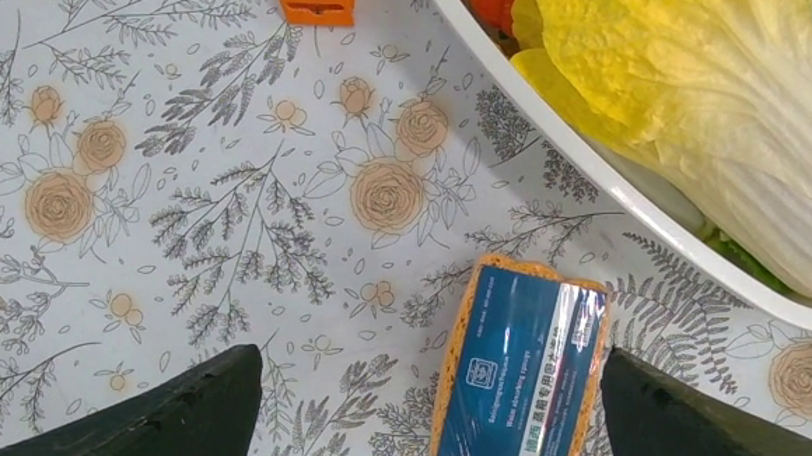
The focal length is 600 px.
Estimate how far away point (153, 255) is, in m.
0.326
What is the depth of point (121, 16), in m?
0.326
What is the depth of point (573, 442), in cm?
28.2
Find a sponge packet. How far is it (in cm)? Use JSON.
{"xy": [521, 376], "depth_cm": 28.1}
